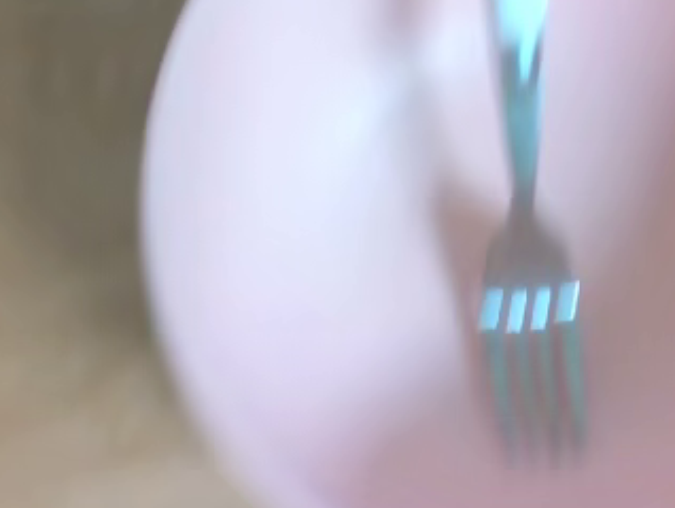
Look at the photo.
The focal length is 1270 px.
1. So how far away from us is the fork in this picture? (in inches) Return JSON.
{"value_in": 13.9}
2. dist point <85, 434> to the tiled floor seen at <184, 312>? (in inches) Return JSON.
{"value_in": null}
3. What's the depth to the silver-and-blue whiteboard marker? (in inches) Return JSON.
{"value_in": null}
